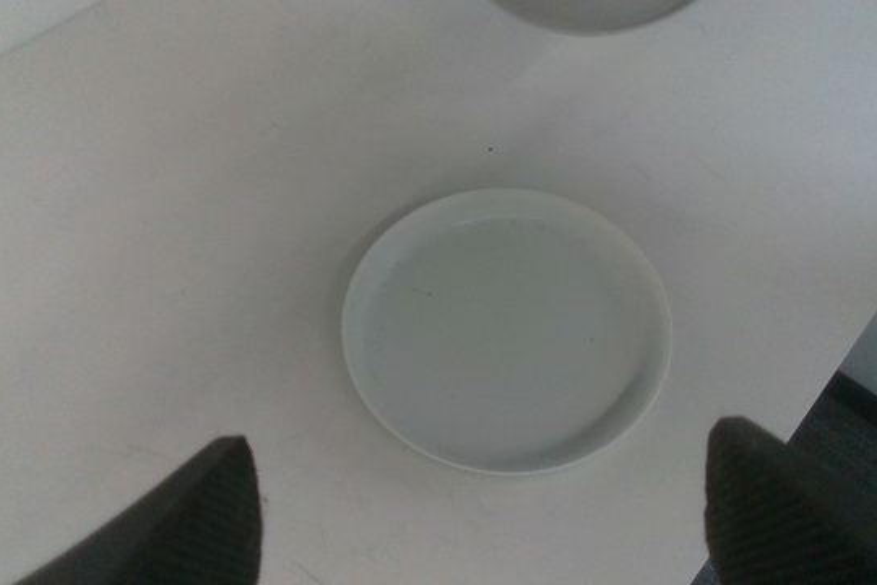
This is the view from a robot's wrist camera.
Is the white bowl @ <505, 325> left or right of the gripper, and by how much?
Answer: right: 2.2 cm
Estimate depth: the white bowl @ <505, 325>.
Answer: 44.3 cm
